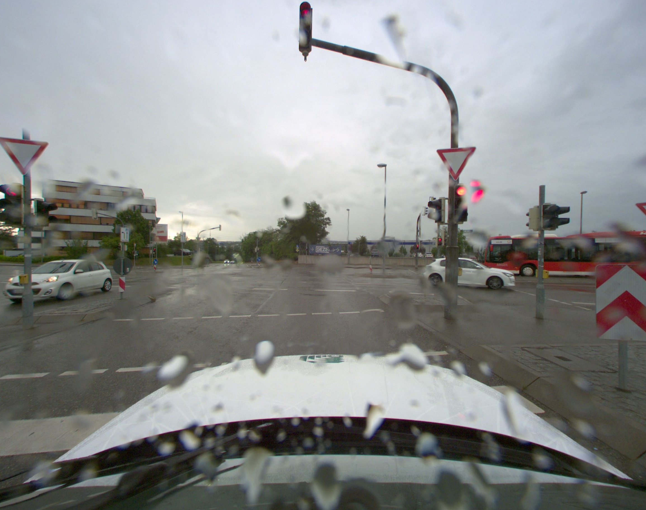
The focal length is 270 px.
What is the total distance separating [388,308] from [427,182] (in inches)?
134

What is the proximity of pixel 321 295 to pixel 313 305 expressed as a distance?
76.1 inches

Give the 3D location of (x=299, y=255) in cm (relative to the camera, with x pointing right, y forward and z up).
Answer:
(-415, 4699, -16)

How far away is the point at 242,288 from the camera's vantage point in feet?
41.1

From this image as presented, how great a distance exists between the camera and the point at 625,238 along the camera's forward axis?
1784 cm

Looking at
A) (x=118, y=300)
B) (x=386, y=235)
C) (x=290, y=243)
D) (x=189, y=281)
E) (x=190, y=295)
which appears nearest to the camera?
(x=118, y=300)

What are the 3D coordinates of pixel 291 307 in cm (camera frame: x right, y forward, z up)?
(-93, 780, -151)

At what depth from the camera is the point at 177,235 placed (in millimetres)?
38044

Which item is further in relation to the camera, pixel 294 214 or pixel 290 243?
pixel 290 243

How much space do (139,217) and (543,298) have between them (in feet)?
213

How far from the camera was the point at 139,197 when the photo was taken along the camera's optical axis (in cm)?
5997

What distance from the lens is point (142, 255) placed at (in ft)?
181

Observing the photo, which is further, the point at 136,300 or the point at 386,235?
the point at 386,235

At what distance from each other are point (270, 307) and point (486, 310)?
19.9 ft

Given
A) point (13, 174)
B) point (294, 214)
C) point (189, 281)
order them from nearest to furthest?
point (13, 174)
point (189, 281)
point (294, 214)

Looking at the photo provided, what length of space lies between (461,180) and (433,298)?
12.9 feet

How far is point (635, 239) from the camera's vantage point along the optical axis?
1944cm

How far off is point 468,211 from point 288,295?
664 centimetres

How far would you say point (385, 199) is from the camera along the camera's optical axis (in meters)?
19.9

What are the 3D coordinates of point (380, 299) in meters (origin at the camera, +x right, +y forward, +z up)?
(1.85, 8.79, -1.43)

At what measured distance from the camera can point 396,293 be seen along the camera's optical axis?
9.83 m

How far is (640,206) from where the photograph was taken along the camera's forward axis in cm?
735

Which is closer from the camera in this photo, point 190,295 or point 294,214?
point 190,295
